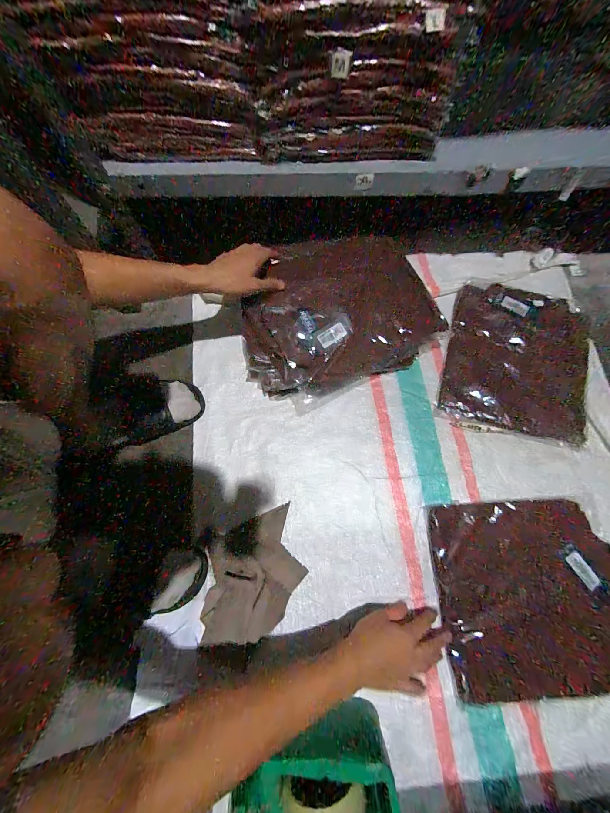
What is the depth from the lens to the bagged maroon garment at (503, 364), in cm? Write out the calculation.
Opposite edges: (513, 287), (513, 432)
Actual size across the line of sight ≈ 29.0 cm
Size in the image = 432 - 287 = 145 px
Focal length ≈ 290 px
Depth = focal length * actual size / size in the image = 290 * 29.0 / 145 = 58.0 cm
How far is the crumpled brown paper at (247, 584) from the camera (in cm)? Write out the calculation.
Opposite edges: (254, 518), (254, 643)
Actual size across the line of sight ≈ 19.9 cm
Size in the image = 643 - 518 = 125 px
Depth = focal length * actual size / size in the image = 290 * 19.9 / 125 = 46.2 cm
